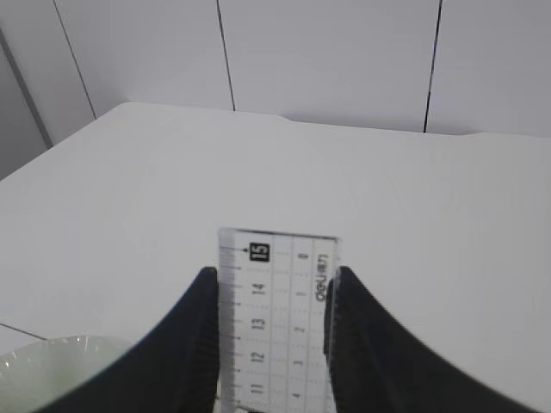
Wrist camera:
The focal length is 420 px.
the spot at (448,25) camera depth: 0.681m
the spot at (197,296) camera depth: 0.097m
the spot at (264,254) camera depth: 0.103m
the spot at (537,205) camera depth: 0.589m
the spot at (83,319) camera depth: 0.493m
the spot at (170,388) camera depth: 0.065m
